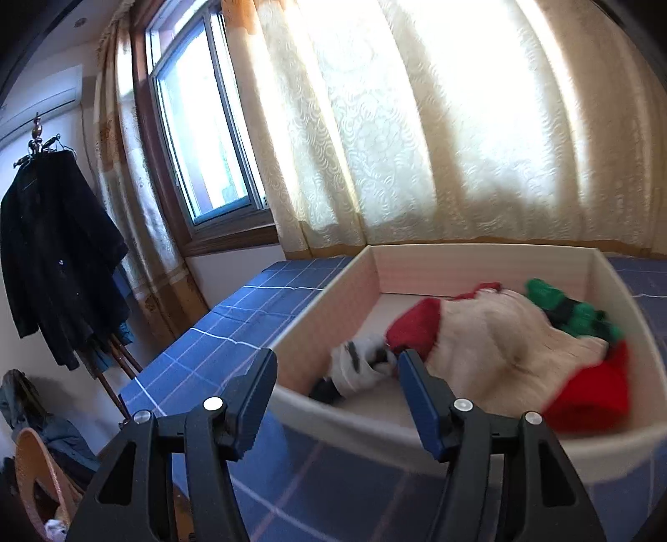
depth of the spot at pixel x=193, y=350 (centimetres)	42.6
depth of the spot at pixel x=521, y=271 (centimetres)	28.6
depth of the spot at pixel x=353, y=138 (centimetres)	44.2
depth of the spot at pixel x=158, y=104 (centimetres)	80.3
